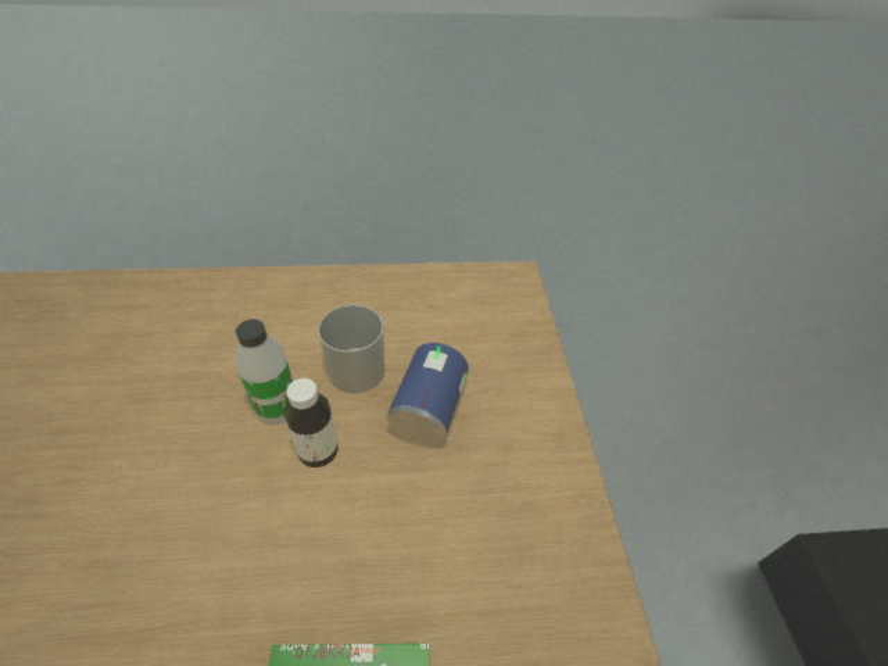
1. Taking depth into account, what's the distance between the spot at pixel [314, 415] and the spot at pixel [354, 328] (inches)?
7
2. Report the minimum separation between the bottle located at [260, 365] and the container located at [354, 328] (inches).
2
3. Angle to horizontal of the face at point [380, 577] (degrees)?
0
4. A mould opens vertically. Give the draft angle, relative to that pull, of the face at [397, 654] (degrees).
90
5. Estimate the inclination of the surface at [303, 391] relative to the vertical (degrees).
89
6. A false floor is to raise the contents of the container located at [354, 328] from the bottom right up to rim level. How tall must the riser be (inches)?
3
